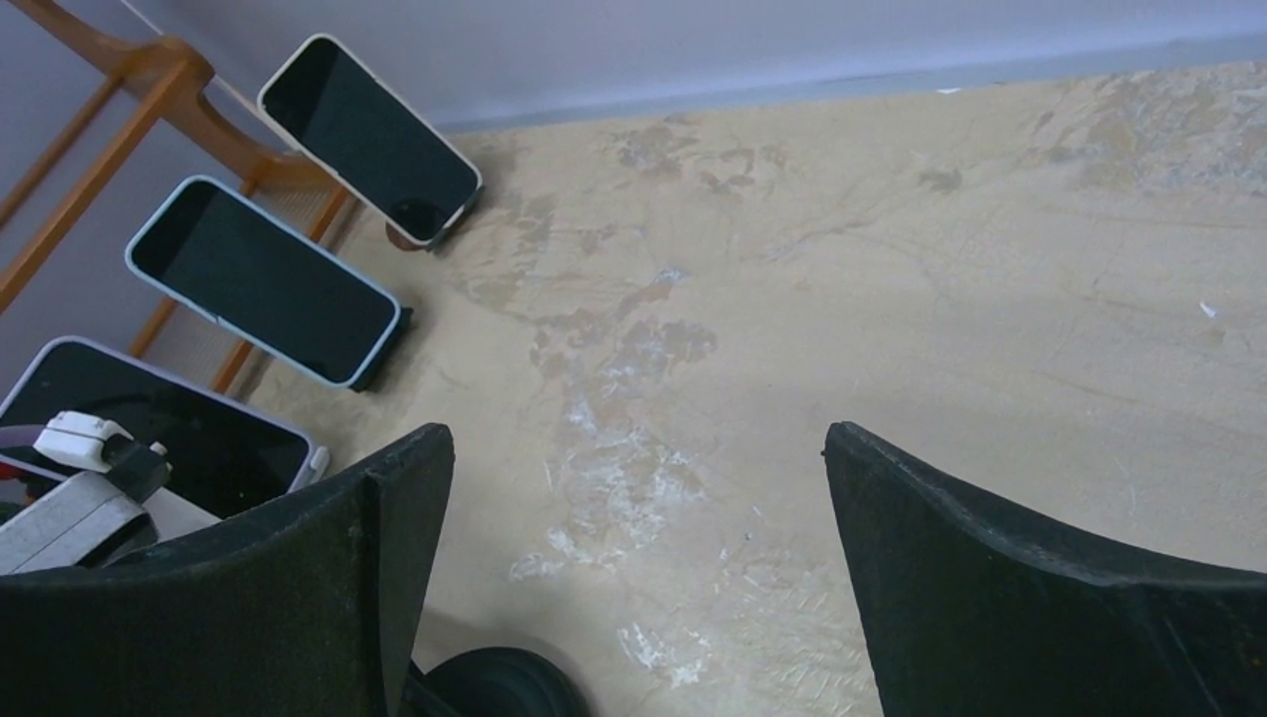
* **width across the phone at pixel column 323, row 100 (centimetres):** 7
